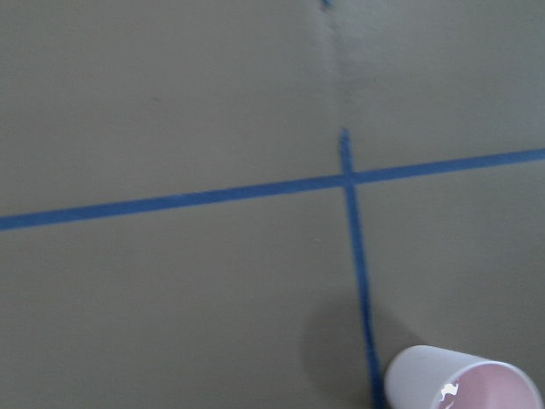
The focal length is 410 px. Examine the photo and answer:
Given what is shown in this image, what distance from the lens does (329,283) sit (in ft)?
1.040

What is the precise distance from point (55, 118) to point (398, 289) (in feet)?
0.960

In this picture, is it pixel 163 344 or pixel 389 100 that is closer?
pixel 163 344

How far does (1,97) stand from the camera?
290mm

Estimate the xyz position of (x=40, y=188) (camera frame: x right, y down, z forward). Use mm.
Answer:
(-165, -11, 289)

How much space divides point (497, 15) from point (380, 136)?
16.5 centimetres

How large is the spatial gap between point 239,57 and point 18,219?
0.201 m

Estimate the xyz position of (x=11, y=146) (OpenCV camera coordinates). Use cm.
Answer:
(-18.5, -4.2, 28.8)

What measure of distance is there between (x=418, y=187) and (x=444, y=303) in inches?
3.86

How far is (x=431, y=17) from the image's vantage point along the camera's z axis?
1.161 feet

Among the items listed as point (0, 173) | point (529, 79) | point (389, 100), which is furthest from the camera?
point (529, 79)

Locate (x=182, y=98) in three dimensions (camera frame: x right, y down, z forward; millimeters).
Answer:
(-69, -81, 311)

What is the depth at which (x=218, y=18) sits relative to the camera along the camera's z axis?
322 mm

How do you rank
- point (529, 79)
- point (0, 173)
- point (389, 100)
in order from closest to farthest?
point (0, 173) < point (389, 100) < point (529, 79)

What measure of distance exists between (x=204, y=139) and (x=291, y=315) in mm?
150

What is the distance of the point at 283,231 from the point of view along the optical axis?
1.033 ft

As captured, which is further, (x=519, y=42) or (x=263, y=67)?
(x=519, y=42)

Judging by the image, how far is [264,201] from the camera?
31.5 centimetres

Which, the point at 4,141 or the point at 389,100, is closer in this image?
the point at 4,141

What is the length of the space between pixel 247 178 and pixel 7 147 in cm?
17.2

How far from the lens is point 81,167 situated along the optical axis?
11.61 inches

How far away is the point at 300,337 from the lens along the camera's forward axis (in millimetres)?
310

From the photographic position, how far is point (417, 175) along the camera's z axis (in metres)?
0.338
